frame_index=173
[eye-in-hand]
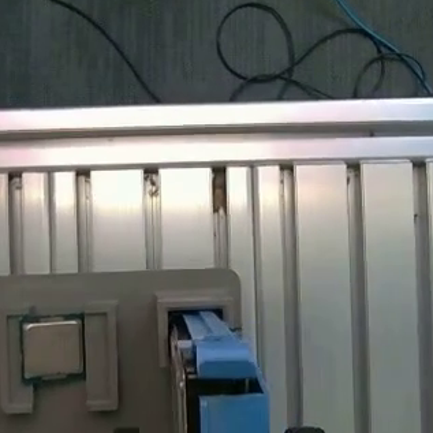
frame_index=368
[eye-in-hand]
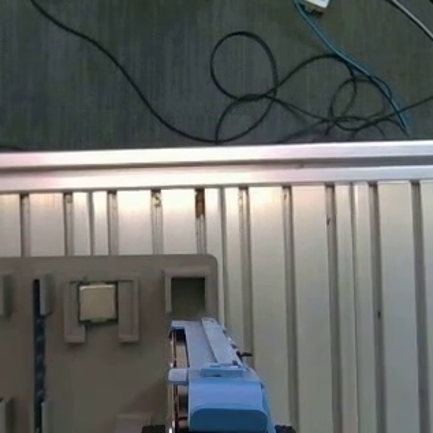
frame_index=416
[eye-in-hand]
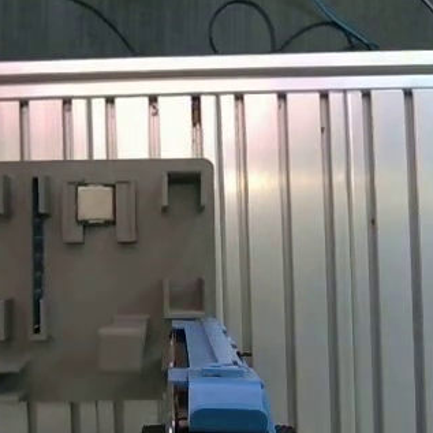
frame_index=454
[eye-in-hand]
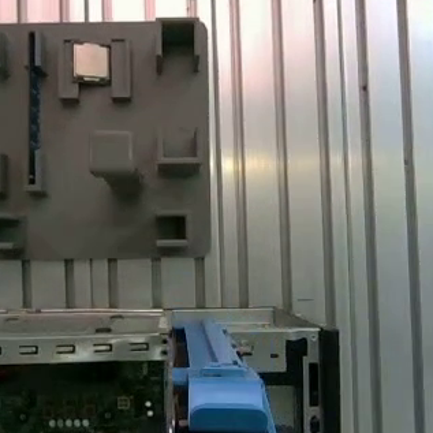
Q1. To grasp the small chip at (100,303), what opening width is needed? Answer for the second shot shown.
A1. ~3.3 centimeters

